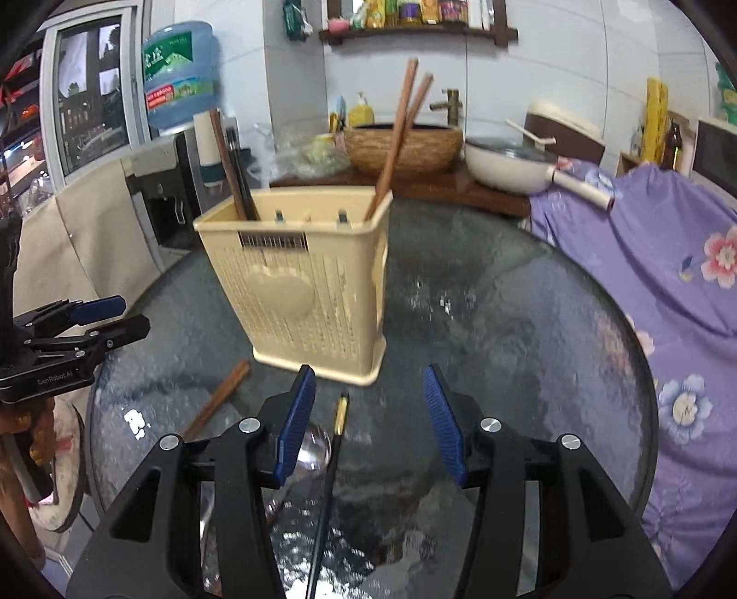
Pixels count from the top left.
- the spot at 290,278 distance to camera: 19.1 centimeters
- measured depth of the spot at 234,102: 74.6 centimeters
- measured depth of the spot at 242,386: 25.5 centimeters
